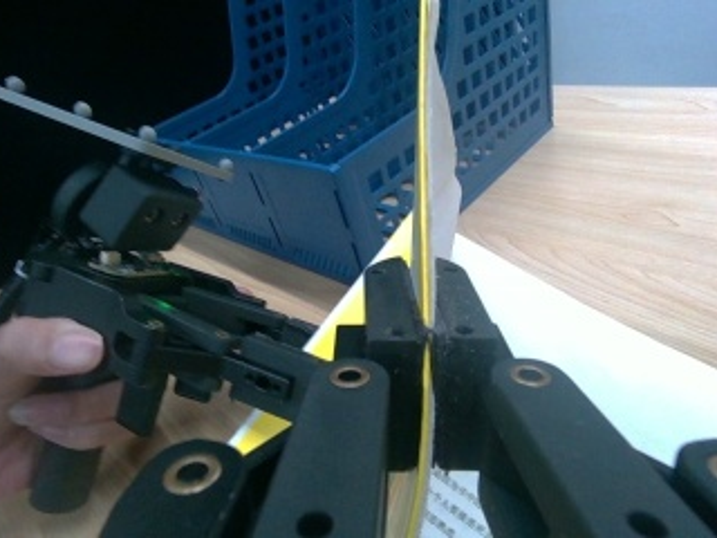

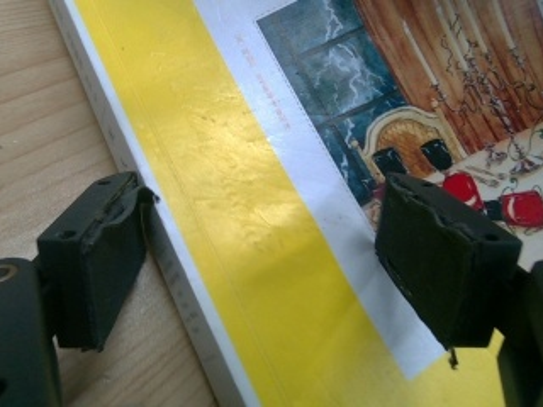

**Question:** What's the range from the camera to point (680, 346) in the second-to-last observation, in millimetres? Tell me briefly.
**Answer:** 221 mm.

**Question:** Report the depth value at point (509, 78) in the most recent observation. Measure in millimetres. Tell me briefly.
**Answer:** Looks like 144 mm.

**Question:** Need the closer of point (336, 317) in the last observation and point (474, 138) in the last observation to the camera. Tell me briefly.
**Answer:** Closer: point (336, 317) in the last observation

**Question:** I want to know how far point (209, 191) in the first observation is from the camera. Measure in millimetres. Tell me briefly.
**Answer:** The camera is 386 mm from point (209, 191) in the first observation.

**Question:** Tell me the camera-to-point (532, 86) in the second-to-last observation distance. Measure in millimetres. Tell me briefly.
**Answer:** Its depth is about 392 mm.

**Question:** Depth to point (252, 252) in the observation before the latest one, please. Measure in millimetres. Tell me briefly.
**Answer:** Looks like 396 mm.

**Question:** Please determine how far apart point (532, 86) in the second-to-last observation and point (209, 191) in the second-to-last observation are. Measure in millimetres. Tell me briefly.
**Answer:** I get 273 mm.

